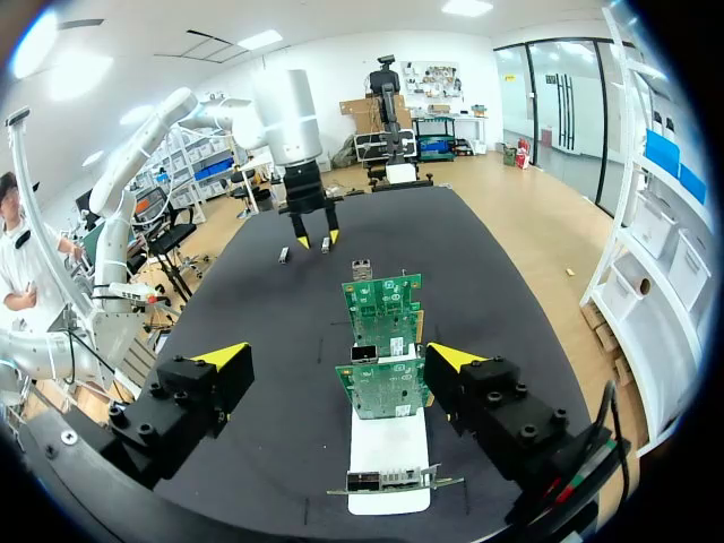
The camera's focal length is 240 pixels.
Q1. does point (206,89) sit further than 6 m away from the lens
A1. No.

Q2. does point (437,206) sit further than 1 m away from the lens
A2. No.

Q3. does point (212,310) sit further than 0.6 m away from the lens
A3. No.

Q4. does point (518,250) sit further than 1 m away from the lens
A4. Yes.

